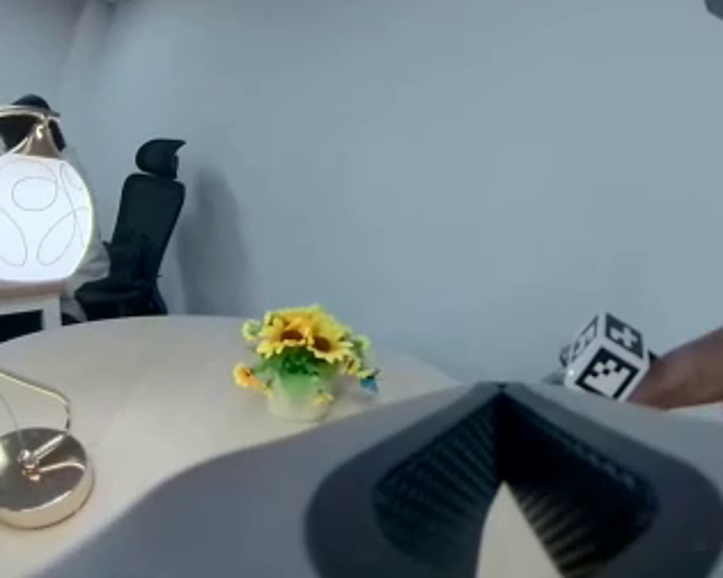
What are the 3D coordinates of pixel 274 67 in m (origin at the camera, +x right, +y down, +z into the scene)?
(-0.428, -0.920, 1.340)

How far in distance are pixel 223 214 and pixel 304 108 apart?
634mm

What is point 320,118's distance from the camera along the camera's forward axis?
124.4 cm

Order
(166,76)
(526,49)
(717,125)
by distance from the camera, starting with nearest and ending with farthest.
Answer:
(717,125), (526,49), (166,76)

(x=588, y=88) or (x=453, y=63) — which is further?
(x=453, y=63)

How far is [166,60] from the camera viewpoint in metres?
1.822

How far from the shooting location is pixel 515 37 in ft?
2.608

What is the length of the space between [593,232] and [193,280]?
5.945 ft

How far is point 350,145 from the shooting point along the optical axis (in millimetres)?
1191

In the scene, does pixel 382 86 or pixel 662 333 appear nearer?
pixel 662 333

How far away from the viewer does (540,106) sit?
80.6cm

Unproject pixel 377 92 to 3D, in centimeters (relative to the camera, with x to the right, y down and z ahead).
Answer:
(2.7, -67.7, 109.5)

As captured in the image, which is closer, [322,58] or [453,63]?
[453,63]

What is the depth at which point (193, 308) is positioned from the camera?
186.2 centimetres

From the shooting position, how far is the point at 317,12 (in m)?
1.183

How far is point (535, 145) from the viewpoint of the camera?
0.841 metres

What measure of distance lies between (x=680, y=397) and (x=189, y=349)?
2.815ft

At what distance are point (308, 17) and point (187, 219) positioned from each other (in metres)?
1.149

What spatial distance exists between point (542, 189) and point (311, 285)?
3.018 feet

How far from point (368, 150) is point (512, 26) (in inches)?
25.27

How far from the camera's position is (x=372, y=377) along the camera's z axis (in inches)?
24.07

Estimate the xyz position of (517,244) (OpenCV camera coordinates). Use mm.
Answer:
(451, -122, 935)

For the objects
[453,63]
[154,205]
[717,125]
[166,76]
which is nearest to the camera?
[717,125]
